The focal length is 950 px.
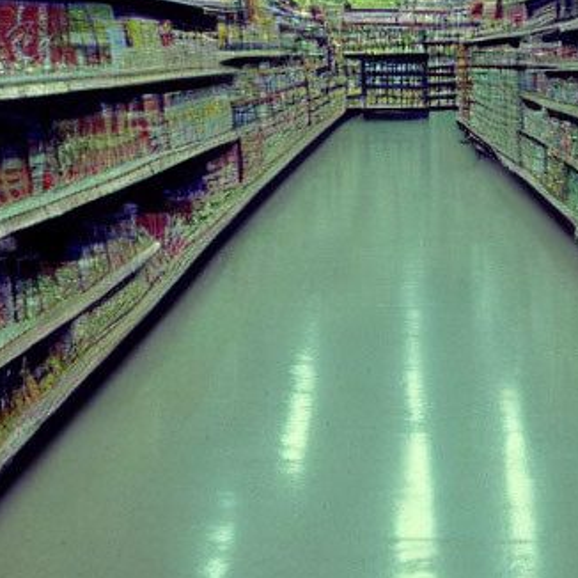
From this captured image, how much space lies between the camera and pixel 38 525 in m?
2.59

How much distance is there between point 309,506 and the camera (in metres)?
2.68

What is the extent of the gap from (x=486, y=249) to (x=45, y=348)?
3.55m

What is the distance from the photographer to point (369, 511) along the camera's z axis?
2.64 meters

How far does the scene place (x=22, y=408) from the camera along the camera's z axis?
2896mm

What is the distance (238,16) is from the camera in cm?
774

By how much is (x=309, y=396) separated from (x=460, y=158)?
8.45m

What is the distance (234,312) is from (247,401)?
1254 millimetres

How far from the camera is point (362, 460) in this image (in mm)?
2971

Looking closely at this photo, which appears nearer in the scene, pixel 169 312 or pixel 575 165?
pixel 169 312

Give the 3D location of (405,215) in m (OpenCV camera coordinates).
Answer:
(0.90, -0.58, 7.36)

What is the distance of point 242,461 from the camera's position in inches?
117

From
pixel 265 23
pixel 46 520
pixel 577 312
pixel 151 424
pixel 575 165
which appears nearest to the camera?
pixel 46 520

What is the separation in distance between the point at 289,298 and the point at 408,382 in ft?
4.59

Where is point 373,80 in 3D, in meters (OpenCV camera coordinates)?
(1.69, -4.21, 18.90)

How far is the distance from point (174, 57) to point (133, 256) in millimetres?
1365

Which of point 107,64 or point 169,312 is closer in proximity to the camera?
point 107,64

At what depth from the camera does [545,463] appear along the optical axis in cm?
290

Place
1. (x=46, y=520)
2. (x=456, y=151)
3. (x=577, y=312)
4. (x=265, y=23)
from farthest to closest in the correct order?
(x=456, y=151) → (x=265, y=23) → (x=577, y=312) → (x=46, y=520)

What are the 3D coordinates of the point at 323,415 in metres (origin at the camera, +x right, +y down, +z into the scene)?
(0.12, 0.44, 3.34)

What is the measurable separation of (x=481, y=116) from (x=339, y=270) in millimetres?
7816

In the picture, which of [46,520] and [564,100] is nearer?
[46,520]

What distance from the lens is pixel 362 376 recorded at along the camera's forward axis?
3.75 meters
